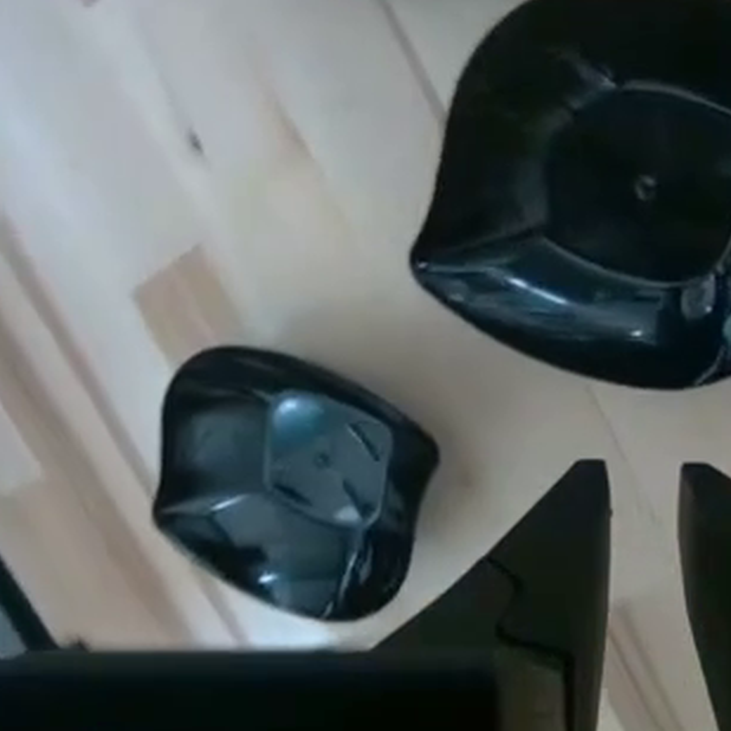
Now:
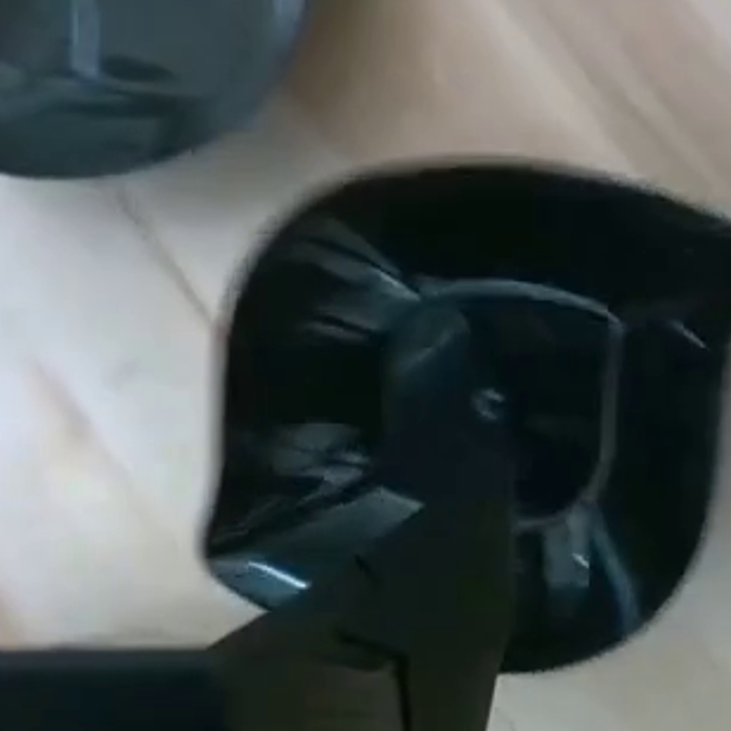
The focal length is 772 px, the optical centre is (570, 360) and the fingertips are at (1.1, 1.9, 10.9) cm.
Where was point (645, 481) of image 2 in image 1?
out of view
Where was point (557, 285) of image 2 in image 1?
[723, 98]
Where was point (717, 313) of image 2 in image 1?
out of view
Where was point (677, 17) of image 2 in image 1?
out of view
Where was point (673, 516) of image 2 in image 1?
out of view
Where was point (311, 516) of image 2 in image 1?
[494, 250]
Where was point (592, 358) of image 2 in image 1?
out of view
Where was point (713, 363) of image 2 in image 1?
out of view
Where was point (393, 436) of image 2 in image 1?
[566, 199]
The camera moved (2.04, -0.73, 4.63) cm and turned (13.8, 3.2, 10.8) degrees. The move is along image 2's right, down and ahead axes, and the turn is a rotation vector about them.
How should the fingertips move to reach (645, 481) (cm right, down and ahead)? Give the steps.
In image 1: out of view, so can't triangulate
Depth by eye ≈ 11.9 cm
Right of the camera = (x - centre x) × depth / focal length = (645 - 570) × 11.9 / 772 = 1.2 cm
Down from the camera = (y - centre y) × depth / focal length = (481 - 360) × 11.9 / 772 = 1.9 cm
Offset = (right, down, depth) - fingertips = (1.2, 1.9, 11.9) - (1.1, 1.9, 10.9) = (0.1, 0.0, 1.0) cm
Between the fingers? maybe
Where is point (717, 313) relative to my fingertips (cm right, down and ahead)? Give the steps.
In image 1: out of view, so can't triangulate
Depth by eye ≈ 11.8 cm
Right of the camera = (x - centre x) × depth / focal length = (717 - 570) × 11.8 / 772 = 2.2 cm
Down from the camera = (y - centre y) × depth / focal length = (313 - 360) × 11.8 / 772 = -0.7 cm
Offset = (right, down, depth) - fingertips = (2.2, -0.7, 11.8) - (1.1, 1.9, 10.9) = (1.1, -2.6, 0.9) cm
Between the fingers? no
